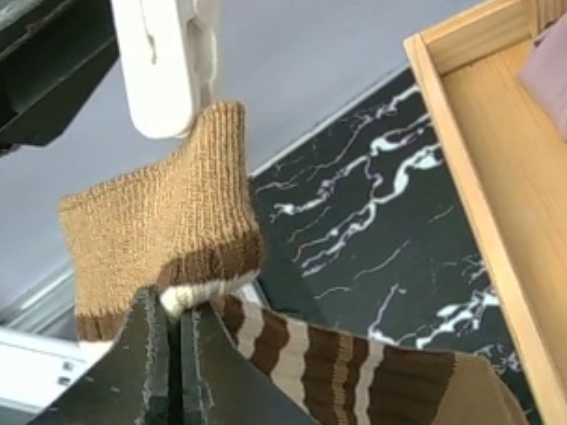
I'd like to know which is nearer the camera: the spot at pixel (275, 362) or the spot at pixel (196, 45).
the spot at pixel (196, 45)
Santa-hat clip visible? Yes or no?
no
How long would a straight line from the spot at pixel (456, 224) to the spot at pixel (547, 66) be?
Approximately 0.142 m.
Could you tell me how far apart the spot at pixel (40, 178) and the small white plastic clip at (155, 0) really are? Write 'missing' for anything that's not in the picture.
Around 0.604 m.
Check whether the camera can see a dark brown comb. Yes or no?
no
